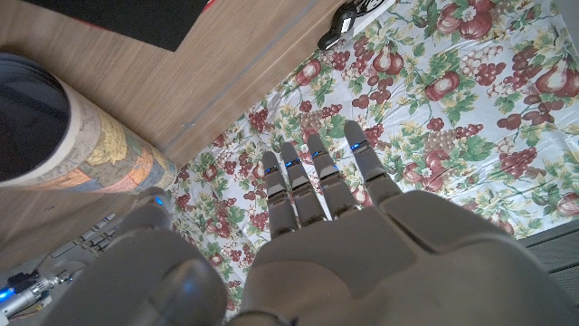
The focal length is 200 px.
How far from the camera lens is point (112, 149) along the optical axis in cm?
27.4

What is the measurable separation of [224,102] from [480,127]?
77.7 centimetres

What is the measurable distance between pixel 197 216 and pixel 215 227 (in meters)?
0.107

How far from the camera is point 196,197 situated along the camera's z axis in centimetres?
100.1

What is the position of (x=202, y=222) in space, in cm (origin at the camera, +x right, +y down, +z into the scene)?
(-42.8, 24.1, 101.3)

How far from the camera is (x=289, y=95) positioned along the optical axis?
2.470ft

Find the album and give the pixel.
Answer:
[155,18]

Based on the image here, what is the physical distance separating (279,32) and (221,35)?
16.0 centimetres

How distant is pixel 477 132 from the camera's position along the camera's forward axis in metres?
0.617

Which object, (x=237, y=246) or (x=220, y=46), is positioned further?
(x=237, y=246)

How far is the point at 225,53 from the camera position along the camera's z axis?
15.56 inches

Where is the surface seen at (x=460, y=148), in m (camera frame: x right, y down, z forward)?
(0.549, -0.062, 0.637)

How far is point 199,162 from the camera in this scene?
925mm

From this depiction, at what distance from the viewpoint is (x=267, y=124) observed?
2.606 feet

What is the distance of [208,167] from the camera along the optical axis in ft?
2.985

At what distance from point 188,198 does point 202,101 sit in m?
0.653

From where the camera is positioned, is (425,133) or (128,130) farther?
(425,133)

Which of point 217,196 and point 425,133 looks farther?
point 217,196
